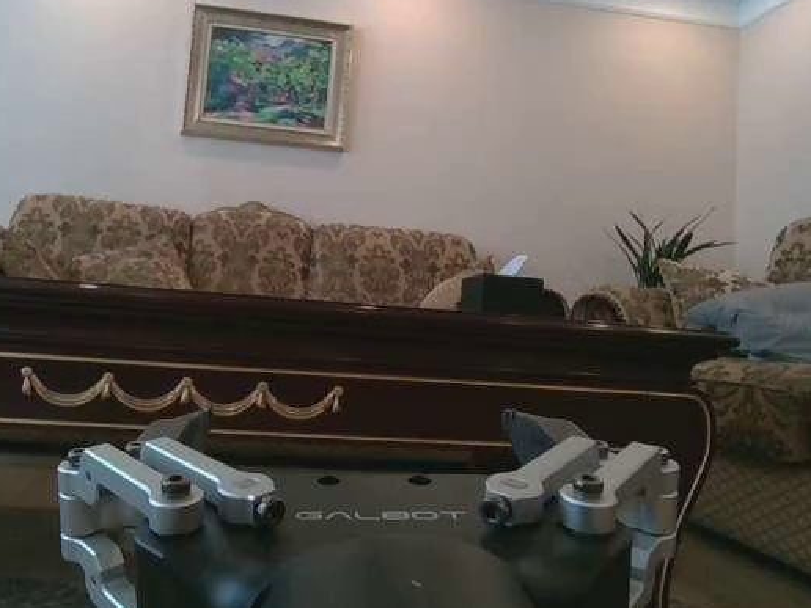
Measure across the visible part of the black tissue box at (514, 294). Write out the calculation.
Physical span ≈ 15.9 cm
Opposite edges: (461, 292), (546, 296)
Apparent span = √((546 − 461)² + (296 − 292)²) = 85 px
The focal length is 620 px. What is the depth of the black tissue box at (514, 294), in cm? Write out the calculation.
Distance from the camera = focal length × physical span ÷ apparent span = 620 × 15.9 ÷ 85 = 116.0 cm
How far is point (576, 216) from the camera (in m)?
3.197
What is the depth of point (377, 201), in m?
3.069
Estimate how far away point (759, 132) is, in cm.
320.8
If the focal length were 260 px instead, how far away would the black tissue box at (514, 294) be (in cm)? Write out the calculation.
Distance from the camera = focal length × physical span ÷ apparent span = 260 × 15.9 ÷ 85 = 48.6 cm
